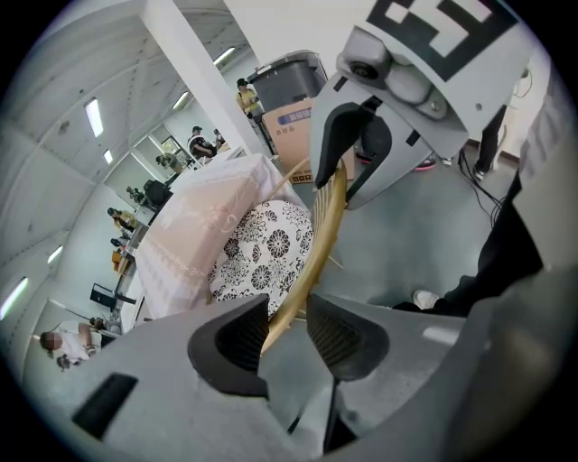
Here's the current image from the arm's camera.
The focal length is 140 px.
depth of the cloth-covered desk seen at (203, 226)
A rough figure will do.
About 0.34 meters from the camera.
The cushion seen at (263, 253) — depth? A rough figure will do.
About 0.45 meters from the camera.
Is the spot at (300, 340) or is the spot at (261, 250) the farther one from the camera?
The spot at (300, 340) lies farther out.
Is the spot at (336, 207) farther from the camera than the spot at (256, 270), or is it the other way around?
My answer is the spot at (256, 270).
Length of the straight line joining the cloth-covered desk seen at (203, 226) and the spot at (336, 207)? A rough figure will do.
approx 0.35 meters
What distance separates the spot at (261, 250) from the spot at (256, 270)? A rough figure will do.
It's about 0.07 meters.
farther from camera: the spot at (364, 280) than the spot at (388, 221)? (Y/N)
N
Would the spot at (372, 279) be more than 1.3 meters from the camera in this shot? (Y/N)
N
